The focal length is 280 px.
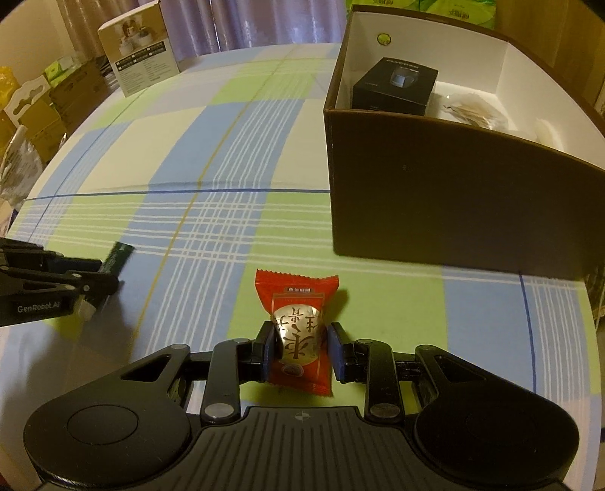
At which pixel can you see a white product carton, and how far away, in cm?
(139, 56), 38.8 cm

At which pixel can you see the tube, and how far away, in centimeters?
(119, 253), 23.3 centimeters

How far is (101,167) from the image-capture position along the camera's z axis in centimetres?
32.0

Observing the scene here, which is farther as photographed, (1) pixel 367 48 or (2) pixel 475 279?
(1) pixel 367 48

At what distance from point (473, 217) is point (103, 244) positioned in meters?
0.321

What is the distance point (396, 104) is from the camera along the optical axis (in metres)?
0.246

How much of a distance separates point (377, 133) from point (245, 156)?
0.200 meters

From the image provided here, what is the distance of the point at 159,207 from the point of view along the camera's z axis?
25.8 cm

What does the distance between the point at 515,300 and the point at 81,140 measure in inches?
26.73

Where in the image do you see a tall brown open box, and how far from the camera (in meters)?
[453, 211], 0.141 meters

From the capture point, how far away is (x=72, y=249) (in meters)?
0.246

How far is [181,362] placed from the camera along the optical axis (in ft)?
0.253

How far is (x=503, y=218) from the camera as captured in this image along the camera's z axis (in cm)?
13.6

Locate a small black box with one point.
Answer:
(395,88)

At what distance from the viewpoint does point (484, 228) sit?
5.80 inches

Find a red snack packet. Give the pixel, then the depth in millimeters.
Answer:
[297, 295], 145 millimeters

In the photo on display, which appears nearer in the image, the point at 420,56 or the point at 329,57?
the point at 420,56

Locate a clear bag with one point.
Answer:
(472, 110)

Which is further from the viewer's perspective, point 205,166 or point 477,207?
point 205,166

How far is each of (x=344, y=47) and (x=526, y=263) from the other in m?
0.214

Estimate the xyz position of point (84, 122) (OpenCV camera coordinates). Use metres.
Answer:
(-0.479, -0.309, 0.432)

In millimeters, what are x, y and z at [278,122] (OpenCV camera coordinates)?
(-27, -164, 307)

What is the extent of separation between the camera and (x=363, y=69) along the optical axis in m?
0.359
